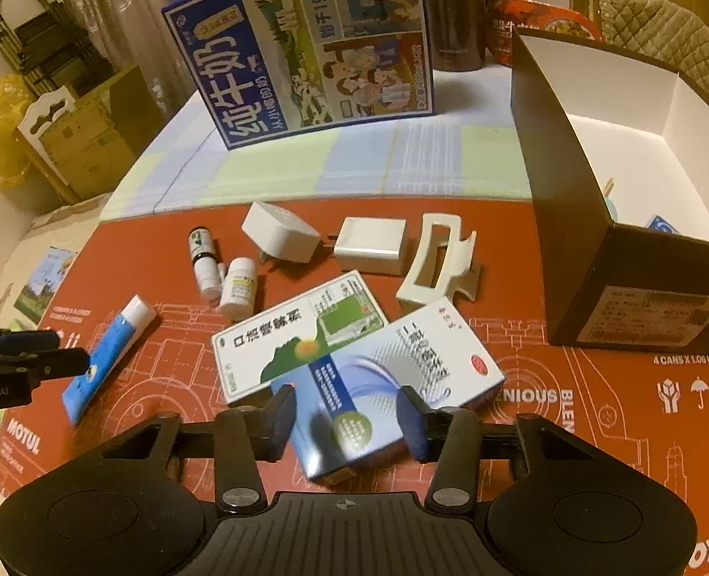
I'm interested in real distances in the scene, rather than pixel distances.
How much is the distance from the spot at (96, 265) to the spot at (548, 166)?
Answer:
496 millimetres.
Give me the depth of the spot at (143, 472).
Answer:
56 millimetres.
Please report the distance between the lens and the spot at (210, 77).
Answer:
350 millimetres.
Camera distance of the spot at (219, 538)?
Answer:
43 millimetres.
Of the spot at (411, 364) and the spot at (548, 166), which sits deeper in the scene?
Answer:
The spot at (548, 166).
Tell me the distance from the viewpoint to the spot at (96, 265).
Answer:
371 millimetres.
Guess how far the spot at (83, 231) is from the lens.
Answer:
931 millimetres.
